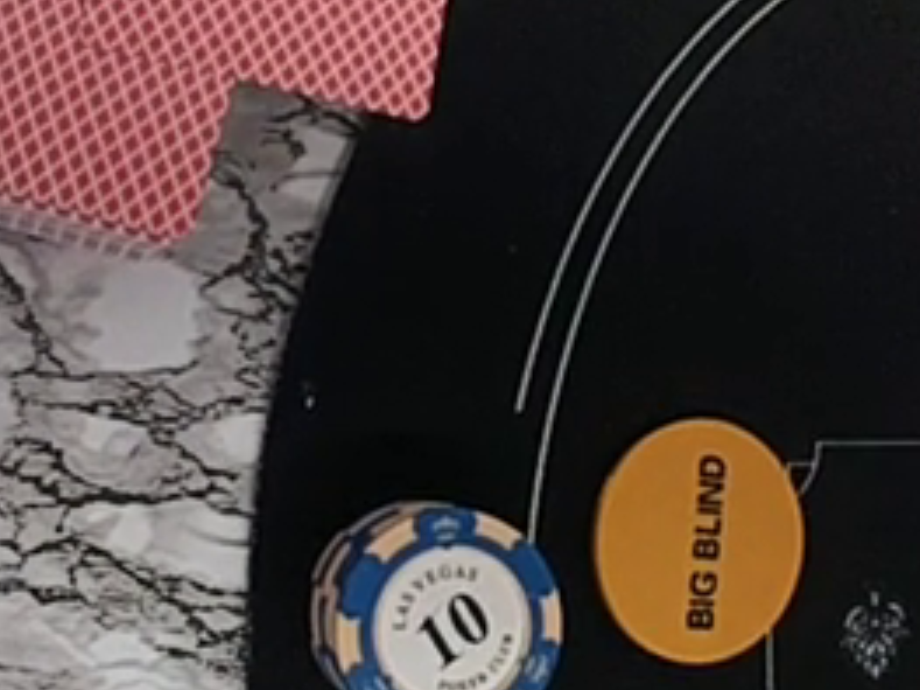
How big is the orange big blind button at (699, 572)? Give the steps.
Actual size ≈ 4.9 cm
Edges: (699, 422), (699, 663)
Apparent size = 663 − 422 = 241 px
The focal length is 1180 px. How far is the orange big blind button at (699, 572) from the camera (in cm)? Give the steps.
Distance = focal length × actual size ÷ apparent size = 1180 × 4.9 ÷ 241 = 24.0 cm
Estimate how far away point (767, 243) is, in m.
0.250
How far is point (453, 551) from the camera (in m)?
0.194
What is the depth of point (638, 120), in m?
0.238
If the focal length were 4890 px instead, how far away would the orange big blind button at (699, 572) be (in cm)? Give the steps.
Distance = focal length × actual size ÷ apparent size = 4890 × 4.9 ÷ 241 = 99.4 cm
